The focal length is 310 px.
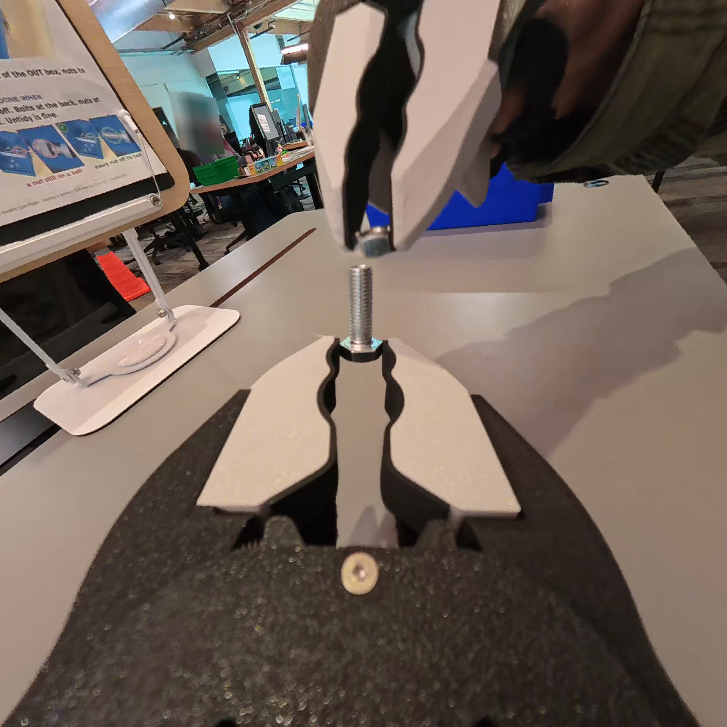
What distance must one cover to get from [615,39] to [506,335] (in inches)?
7.35

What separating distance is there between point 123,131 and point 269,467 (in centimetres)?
44.5

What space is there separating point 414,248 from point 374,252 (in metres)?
0.398

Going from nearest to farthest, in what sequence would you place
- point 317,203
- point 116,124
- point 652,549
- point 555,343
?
point 652,549, point 555,343, point 116,124, point 317,203

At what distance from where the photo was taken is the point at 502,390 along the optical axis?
0.234 meters

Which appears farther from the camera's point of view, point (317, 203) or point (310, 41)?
point (317, 203)

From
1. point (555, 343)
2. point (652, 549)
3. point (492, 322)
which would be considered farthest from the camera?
point (492, 322)

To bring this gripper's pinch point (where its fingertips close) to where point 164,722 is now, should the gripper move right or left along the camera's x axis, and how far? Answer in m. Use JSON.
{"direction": "left", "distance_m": 0.023}

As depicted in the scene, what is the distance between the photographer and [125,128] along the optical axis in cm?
33.0

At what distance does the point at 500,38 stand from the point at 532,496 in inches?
4.85

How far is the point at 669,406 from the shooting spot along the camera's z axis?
7.67 inches

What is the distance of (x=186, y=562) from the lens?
0.176ft

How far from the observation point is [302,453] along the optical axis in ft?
0.242

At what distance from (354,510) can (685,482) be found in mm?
180

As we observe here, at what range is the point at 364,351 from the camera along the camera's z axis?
4.89 inches

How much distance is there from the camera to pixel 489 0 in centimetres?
9.0

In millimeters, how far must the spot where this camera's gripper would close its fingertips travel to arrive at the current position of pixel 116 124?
400

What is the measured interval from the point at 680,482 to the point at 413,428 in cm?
18.1

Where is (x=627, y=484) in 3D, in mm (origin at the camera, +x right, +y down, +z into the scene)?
(144, 66, 167)

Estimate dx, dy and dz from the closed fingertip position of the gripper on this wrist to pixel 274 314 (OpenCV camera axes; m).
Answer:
(-0.119, -0.057, 0.269)

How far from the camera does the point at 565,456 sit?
0.186 meters

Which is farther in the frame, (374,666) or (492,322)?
(492,322)

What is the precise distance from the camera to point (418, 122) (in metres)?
0.097

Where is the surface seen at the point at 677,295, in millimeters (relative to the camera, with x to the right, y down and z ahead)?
(277, -60, 270)

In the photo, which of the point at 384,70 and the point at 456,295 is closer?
the point at 384,70

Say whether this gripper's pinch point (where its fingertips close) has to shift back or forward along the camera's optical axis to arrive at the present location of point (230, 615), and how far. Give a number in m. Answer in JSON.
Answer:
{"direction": "back", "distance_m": 0.099}

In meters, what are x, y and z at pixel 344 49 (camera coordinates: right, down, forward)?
(-0.007, -0.121, 0.117)
